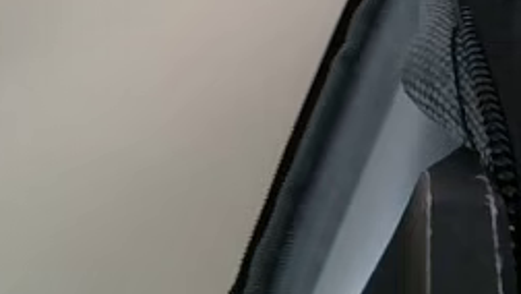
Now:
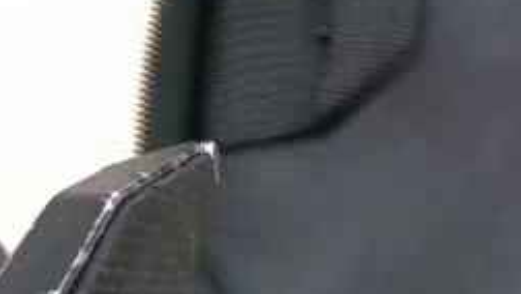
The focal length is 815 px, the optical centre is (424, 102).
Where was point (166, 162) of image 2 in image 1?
on the gripper
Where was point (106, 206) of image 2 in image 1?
on the gripper
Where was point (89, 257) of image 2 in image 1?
on the gripper
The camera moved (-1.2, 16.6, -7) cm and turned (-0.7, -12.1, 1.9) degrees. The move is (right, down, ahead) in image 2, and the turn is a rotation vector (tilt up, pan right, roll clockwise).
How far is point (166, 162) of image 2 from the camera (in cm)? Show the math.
Same point in image 1: it moves with the camera, so can't triangulate
Depth ≈ 8.8 cm
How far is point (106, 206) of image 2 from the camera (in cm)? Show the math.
Same point in image 1: it moves with the camera, so can't triangulate
Depth ≈ 7.5 cm
